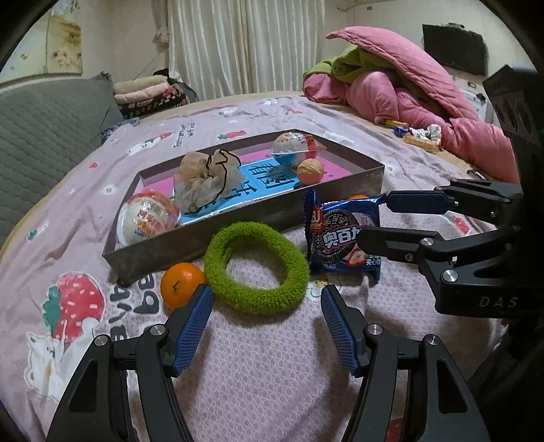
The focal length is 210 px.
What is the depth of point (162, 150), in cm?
45.1
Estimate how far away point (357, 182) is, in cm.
20.0
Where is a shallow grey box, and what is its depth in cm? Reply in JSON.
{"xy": [186, 243], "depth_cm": 16.2}
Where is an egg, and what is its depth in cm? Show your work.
Position in the image: (310, 171)
Opposite edges: (296, 171), (324, 171)
Size in pixels = 324 - 296 = 28 px
Real size ≈ 3.1 cm
Depth = focal length · real size / size in pixels = 210 · 3.1 / 28 = 23.2 cm
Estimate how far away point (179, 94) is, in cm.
153.6
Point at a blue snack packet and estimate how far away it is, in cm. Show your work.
Position in the image: (333, 224)
Opposite edges: (339, 271), (345, 200)
Size in pixels = √((345 - 339)² + (271 - 200)²) = 71 px
Real size ≈ 5.2 cm
Depth = focal length · real size / size in pixels = 210 · 5.2 / 71 = 15.4 cm
